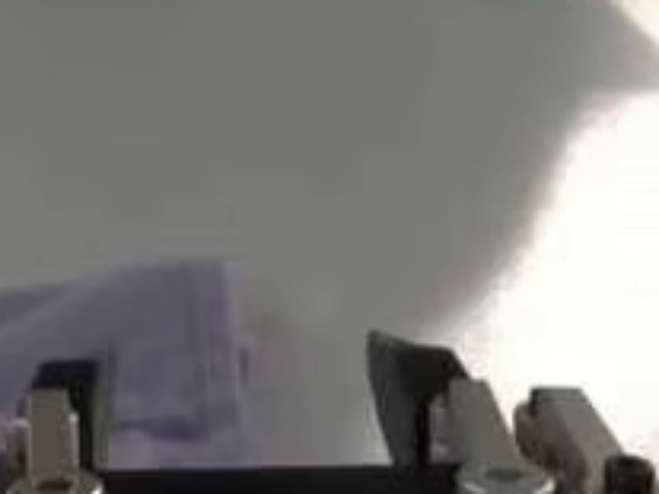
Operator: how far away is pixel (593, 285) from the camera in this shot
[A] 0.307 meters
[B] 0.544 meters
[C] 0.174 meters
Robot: [A]
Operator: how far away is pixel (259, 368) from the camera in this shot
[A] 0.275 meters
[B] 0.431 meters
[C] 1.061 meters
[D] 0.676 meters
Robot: [A]
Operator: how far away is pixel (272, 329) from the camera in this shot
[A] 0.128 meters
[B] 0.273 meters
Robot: [B]
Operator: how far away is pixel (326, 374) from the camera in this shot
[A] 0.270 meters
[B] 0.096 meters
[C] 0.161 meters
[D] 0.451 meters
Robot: [A]
